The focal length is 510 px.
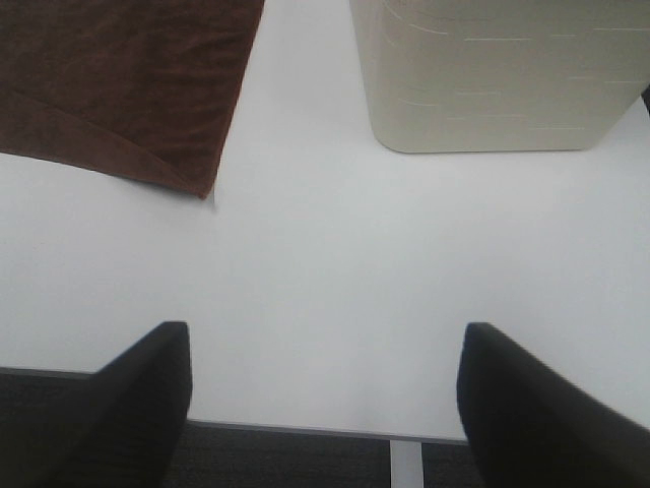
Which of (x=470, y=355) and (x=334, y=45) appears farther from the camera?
(x=334, y=45)

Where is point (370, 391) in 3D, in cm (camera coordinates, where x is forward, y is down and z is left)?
(31.5, 10.2, -2.8)

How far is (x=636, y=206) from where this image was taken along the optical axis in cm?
41.4

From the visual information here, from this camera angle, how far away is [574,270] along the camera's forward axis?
1.231 feet

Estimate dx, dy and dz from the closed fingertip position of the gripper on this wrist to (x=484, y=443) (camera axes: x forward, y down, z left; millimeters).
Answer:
(-14, 14, -33)

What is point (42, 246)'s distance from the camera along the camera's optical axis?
377 mm

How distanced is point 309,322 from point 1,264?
22.6 cm

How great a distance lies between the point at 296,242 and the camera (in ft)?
1.266

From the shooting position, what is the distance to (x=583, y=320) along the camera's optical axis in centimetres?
35.0

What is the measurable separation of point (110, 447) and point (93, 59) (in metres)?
0.488

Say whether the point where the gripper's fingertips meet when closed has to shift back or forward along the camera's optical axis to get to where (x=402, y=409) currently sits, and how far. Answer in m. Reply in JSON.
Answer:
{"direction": "forward", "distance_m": 0.189}

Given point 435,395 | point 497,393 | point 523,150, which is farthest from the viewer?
point 523,150

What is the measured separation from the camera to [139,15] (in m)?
0.517

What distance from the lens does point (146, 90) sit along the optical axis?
1.536ft

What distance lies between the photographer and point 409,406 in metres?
0.311

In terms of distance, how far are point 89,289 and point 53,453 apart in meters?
0.318

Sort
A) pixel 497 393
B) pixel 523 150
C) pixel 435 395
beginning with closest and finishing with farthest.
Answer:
pixel 497 393
pixel 435 395
pixel 523 150

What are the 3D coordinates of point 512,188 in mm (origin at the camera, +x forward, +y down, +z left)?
(421, -31, -154)

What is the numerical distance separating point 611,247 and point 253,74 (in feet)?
1.137

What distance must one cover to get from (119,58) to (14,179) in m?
0.151

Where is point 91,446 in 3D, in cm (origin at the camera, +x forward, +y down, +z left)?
(7.2, 3.1, 3.3)

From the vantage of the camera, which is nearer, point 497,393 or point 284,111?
point 497,393

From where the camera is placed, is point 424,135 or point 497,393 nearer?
point 497,393

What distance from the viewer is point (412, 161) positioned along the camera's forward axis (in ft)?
1.431

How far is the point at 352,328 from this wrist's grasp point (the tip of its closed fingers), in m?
0.226

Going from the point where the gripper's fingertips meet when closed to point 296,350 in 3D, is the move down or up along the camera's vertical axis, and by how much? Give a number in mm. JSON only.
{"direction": "down", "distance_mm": 49}

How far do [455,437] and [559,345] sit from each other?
96mm
